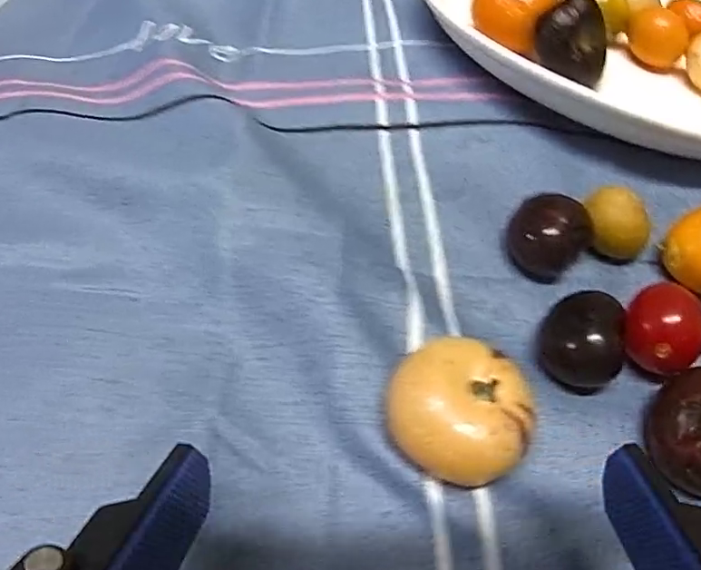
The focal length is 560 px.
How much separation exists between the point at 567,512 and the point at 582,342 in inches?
2.00

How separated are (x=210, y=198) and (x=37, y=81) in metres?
0.161

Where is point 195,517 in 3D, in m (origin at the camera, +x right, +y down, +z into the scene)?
(-0.033, 0.047, 0.105)

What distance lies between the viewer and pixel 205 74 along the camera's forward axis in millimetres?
258

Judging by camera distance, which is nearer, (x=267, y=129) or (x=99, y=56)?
(x=267, y=129)

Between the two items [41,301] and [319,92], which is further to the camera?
[319,92]

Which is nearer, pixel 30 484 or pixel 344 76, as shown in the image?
pixel 30 484

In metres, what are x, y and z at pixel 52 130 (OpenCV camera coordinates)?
(-0.142, -0.073, 0.230)

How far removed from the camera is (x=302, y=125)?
0.241 metres

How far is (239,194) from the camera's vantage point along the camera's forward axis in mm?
197

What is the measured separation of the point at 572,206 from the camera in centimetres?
18.6

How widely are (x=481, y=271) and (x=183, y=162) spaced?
12.3 cm

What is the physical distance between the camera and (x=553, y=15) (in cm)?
22.4

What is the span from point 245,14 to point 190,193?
16.1 centimetres

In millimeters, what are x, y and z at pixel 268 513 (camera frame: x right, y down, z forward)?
(-23, 61, 140)

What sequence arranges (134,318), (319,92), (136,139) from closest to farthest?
(134,318), (136,139), (319,92)

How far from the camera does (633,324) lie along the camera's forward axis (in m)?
0.161

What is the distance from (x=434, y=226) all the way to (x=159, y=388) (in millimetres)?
115

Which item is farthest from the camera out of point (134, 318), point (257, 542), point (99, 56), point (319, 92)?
point (99, 56)

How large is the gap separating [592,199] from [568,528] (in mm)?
121

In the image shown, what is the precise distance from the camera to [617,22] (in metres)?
0.268

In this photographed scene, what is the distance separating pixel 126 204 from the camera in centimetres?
20.3

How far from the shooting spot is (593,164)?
0.749 feet
